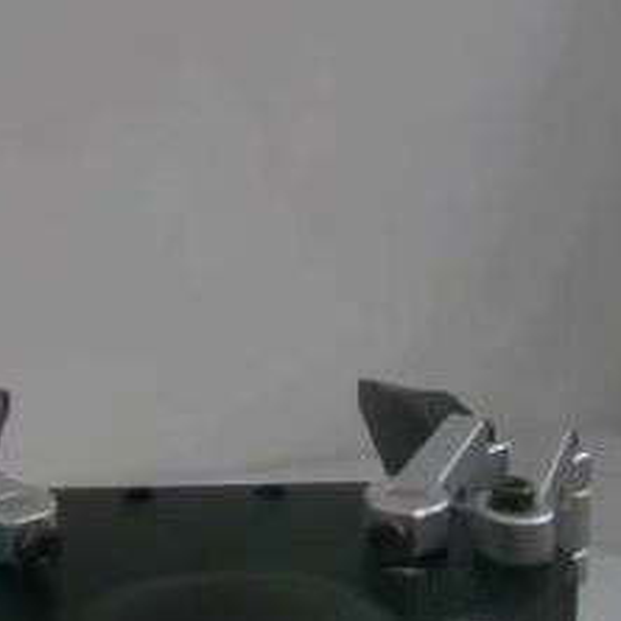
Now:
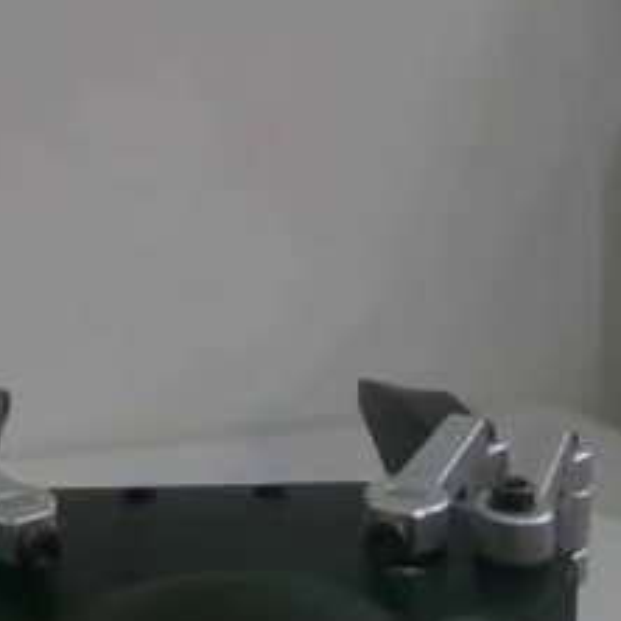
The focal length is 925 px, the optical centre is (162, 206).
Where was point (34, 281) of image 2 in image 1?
[77, 316]
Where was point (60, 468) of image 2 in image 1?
hidden
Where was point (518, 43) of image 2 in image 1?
[566, 63]
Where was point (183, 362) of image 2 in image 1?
[228, 395]
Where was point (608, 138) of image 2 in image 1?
out of view
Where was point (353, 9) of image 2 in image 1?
[395, 34]
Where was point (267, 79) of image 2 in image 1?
[307, 107]
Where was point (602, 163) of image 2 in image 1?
out of view
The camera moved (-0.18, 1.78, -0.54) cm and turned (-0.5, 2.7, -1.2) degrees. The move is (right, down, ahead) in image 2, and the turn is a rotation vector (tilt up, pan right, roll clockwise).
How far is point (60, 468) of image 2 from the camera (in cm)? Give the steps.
Same point in image 1: hidden, so can't triangulate
Estimated depth ~ 61.3 cm
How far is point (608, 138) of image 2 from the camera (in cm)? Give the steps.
Same point in image 1: out of view, so can't triangulate
Estimated depth ~ 68.1 cm
